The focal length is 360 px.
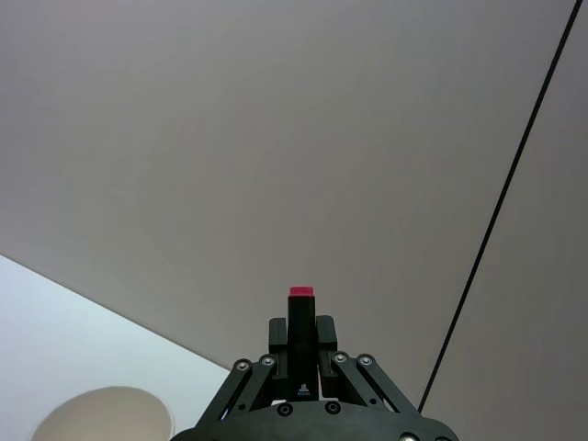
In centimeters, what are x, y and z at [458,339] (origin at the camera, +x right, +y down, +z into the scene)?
(16.7, 11.9, 36.1)

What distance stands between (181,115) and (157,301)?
0.27 metres

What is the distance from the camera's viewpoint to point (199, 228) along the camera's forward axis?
0.47 m

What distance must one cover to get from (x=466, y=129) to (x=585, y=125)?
0.285 feet

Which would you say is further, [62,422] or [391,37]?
[391,37]

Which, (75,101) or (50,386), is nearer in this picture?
(50,386)

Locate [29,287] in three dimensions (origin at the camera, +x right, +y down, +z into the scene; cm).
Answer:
(-40.4, 10.3, 55.2)

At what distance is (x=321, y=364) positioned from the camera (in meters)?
0.14

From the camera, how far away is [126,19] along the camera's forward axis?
432 millimetres

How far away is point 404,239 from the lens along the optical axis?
36.7 cm

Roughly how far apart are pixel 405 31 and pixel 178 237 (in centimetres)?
36.0

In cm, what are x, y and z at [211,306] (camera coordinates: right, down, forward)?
(-10.8, 11.5, 48.7)

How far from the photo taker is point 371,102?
0.36m

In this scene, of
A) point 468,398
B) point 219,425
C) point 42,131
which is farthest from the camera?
point 42,131

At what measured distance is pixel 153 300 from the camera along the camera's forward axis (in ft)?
1.73

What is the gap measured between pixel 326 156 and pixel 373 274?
0.443 feet

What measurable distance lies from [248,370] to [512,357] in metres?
0.32

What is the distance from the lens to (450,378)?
1.218ft

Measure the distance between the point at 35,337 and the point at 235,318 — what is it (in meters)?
0.26

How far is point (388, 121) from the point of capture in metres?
0.35

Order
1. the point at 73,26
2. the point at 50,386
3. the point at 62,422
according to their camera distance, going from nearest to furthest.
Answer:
the point at 62,422 < the point at 50,386 < the point at 73,26

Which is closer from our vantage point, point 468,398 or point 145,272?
point 468,398

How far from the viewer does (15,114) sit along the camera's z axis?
1.809 ft
